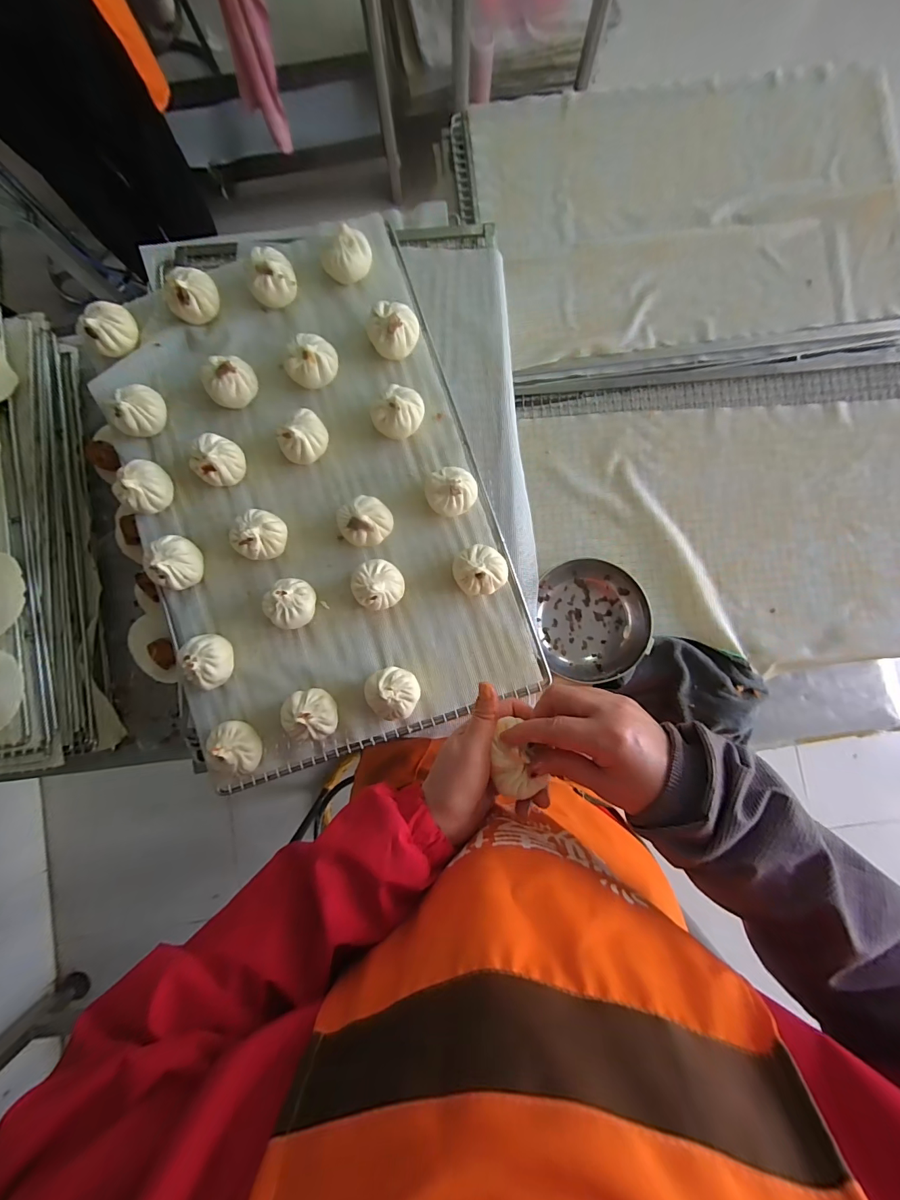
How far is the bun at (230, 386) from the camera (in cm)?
46.2
